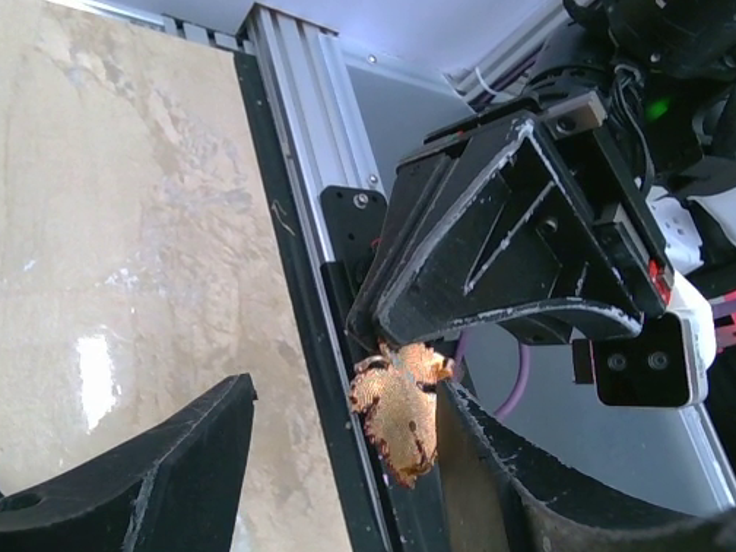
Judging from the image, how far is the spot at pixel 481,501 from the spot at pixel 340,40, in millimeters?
593 mm

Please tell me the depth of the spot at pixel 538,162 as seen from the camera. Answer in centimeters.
18.4 cm

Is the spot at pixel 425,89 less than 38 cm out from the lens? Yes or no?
no

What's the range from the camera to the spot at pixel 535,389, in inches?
22.0 in

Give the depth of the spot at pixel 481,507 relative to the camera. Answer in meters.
0.087 m

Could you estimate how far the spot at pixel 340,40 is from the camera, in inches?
23.9 in

